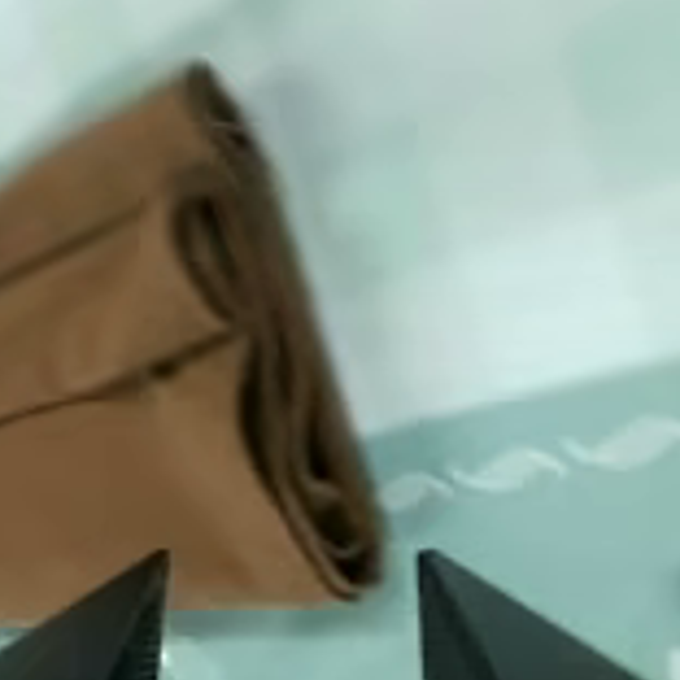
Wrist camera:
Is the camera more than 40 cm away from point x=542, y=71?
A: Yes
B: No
B
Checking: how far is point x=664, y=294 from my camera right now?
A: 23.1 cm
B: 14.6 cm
A
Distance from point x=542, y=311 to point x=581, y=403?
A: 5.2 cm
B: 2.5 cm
B
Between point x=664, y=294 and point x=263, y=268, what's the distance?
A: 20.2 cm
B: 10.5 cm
B
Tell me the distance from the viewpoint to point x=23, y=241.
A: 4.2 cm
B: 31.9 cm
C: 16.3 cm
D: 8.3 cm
B
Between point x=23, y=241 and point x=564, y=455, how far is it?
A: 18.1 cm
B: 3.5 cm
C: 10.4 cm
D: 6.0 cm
A
